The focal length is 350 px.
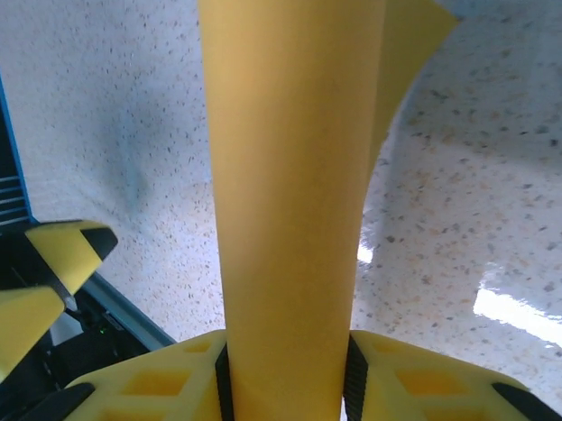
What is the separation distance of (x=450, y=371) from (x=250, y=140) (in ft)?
0.183

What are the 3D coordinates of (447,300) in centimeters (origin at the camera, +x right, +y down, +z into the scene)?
(7.5, 4.0, 15.6)

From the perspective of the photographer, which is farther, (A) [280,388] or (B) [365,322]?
(B) [365,322]

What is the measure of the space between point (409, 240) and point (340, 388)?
9.4 cm

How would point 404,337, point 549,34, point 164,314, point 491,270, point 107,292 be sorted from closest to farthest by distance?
point 549,34, point 491,270, point 404,337, point 164,314, point 107,292

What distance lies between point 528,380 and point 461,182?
0.287 ft

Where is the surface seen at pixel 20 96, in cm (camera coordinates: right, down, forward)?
(-33.0, -14.4, 44.7)

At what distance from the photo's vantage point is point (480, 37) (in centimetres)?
12.3

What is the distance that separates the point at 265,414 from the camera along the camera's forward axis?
0.078 m

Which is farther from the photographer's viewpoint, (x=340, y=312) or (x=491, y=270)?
(x=491, y=270)

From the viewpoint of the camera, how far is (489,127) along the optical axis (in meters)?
0.129

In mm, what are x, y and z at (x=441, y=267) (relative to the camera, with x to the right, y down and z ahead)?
(71, 25, 154)

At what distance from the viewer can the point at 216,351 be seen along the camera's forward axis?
0.075m

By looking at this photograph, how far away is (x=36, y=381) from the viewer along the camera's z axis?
35.2 cm

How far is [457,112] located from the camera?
0.134m

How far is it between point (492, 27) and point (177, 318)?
31.6 cm

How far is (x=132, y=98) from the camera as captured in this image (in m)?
0.279

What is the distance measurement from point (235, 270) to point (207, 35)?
0.136 ft

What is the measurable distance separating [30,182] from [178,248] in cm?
37.0

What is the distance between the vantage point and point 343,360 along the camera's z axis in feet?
0.261

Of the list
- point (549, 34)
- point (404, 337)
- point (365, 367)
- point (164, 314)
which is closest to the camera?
point (365, 367)

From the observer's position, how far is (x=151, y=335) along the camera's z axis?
1.258ft
